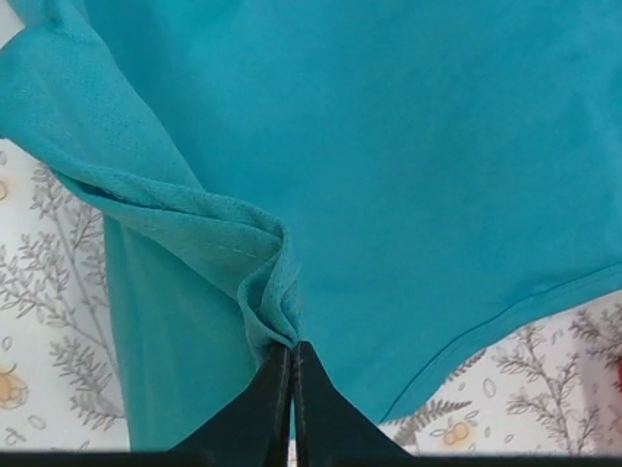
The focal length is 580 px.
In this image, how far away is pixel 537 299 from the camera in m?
0.29

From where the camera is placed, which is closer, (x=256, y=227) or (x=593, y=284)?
(x=256, y=227)

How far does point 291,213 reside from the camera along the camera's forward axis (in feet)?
0.88

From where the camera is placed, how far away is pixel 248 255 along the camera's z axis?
0.492ft

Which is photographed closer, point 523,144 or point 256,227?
point 256,227

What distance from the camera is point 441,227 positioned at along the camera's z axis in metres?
0.28

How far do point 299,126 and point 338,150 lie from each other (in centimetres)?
2.1

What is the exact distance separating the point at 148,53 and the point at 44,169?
0.07 meters

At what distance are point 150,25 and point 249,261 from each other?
15.0 centimetres

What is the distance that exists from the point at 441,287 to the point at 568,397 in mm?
96

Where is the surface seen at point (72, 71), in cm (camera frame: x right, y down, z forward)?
(-6.7, -4.5, 16.3)

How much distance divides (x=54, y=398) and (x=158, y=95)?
0.482ft

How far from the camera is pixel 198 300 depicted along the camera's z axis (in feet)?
0.53

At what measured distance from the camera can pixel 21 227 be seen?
0.840ft

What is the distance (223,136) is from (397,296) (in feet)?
0.36

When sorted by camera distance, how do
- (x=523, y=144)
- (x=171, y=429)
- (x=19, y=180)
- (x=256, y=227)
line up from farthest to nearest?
(x=523, y=144)
(x=19, y=180)
(x=171, y=429)
(x=256, y=227)

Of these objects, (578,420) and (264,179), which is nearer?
(264,179)

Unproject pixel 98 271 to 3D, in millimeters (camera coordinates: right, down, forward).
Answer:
(-98, 18, 261)

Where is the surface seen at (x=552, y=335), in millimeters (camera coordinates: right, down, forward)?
(126, 54, 298)

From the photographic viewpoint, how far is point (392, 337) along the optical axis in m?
0.28

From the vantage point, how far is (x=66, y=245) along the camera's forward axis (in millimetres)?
259

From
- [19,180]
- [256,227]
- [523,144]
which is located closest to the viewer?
[256,227]

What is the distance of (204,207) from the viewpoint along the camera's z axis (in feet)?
0.49
